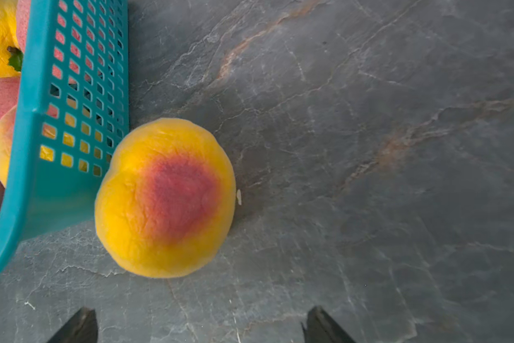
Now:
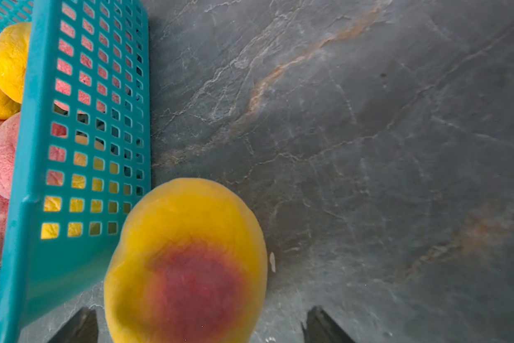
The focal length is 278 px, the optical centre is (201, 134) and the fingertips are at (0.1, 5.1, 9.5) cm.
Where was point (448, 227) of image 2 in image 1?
[370, 149]
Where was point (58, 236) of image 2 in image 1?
[53, 160]
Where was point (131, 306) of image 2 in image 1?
[124, 205]
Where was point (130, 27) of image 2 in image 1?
[113, 4]
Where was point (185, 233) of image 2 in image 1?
[171, 147]
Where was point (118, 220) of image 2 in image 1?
[101, 165]
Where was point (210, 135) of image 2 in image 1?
[185, 99]
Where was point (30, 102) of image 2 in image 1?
[34, 46]
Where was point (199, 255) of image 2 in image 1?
[183, 163]
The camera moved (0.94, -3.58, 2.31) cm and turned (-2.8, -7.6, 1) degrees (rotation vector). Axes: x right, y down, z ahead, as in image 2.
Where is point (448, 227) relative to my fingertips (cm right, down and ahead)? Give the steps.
Match in image 1: (370, 149)
Lens distortion: small
Corrected for the turn = (370, 149) rotated by (2.8, 7.6, -1) degrees = (425, 133)
Disparity in y = 133 - 227 = -94 px
Pixels from centre = 133 - 134 = -1 px
Depth = (focal length * move down - pixels from centre * move ahead) / disparity = (278 * (-3.58) - (-1) * 2.31) / (-94) = (-995.24 - (-2.31)) / (-94) = -992.93 / (-94) = 10.6 cm
Right of the camera: about 9.5 cm
Down from the camera: about 3.3 cm
Offset = (right, down, depth) - fingertips = (9.5, 3.3, 10.6) - (0.1, 5.1, 9.5) = (9.4, -1.8, 1.1) cm
Is that point where the fingertips would close? no
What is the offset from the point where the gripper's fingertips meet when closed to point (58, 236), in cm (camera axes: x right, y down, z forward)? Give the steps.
Match in image 1: (53, 160)
Lens distortion: small
Corrected for the turn = (53, 160) rotated by (2.8, 7.6, -1) degrees = (98, 147)
Disparity in y = 147 - 236 = -89 px
Pixels from centre = 147 - 134 = 13 px
Depth = (focal length * move down - pixels from centre * move ahead) / disparity = (278 * (-3.58) - 13 * 2.31) / (-89) = (-995.24 - 30.03) / (-89) = -1025.27 / (-89) = 11.5 cm
Right of the camera: about -5.9 cm
Down from the camera: about 3.9 cm
Offset = (right, down, depth) - fingertips = (-5.9, 3.9, 11.5) - (0.1, 5.1, 9.5) = (-6.0, -1.2, 2.0) cm
Is that point where the fingertips would close? no
